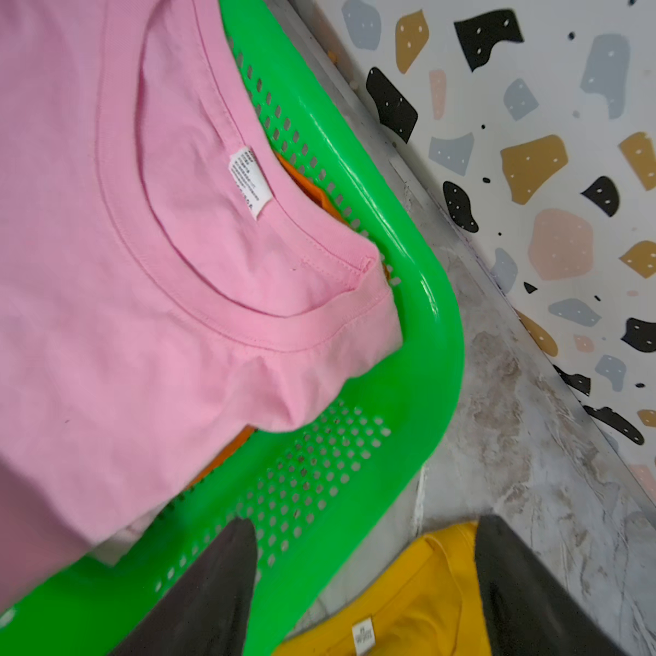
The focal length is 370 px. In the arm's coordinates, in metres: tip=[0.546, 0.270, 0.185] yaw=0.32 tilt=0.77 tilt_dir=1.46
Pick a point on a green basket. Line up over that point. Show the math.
Green basket: at (316, 481)
Where the gripper would land: (289, 472)
Offset right in the picture ~ 0.011 m
Offset up in the picture ~ -0.003 m
Picture right, in the arm's axes = (cos(yaw), sin(yaw)) = (cos(0.32), sin(0.32)) = (0.949, 0.315)
Picture up, in the arm's axes = (-sin(yaw), cos(yaw)) = (-0.315, 0.949)
Move = offset right * picture right + offset up * picture up = 0.011 * (0.949, 0.315) + (-0.003) * (-0.315, 0.949) = (0.011, 0.001) m
Target = tip + move = (0.546, 0.270) + (0.011, 0.001) = (0.557, 0.271) m
Length of the move = sqrt(0.011**2 + 0.001**2) = 0.011 m
Lined up before the move (within 0.02 m)? 0.011 < 0.02, so yes
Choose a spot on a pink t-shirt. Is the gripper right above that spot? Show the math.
Pink t-shirt: at (86, 317)
Where the gripper would land: (289, 472)
Offset right in the picture ~ -0.101 m
Offset up in the picture ~ 0.069 m
Picture right, in the arm's axes = (cos(yaw), sin(yaw)) = (cos(0.32), sin(0.32)) = (0.949, 0.315)
Picture up, in the arm's axes = (-sin(yaw), cos(yaw)) = (-0.315, 0.949)
Move = offset right * picture right + offset up * picture up = -0.101 * (0.949, 0.315) + 0.069 * (-0.315, 0.949) = (-0.118, 0.034) m
Target = tip + move = (0.546, 0.270) + (-0.118, 0.034) = (0.428, 0.304) m
Length of the move = sqrt((-0.118)**2 + 0.034**2) = 0.123 m
Lined up (within 0.02 m)? 0.123 >= 0.02, so no
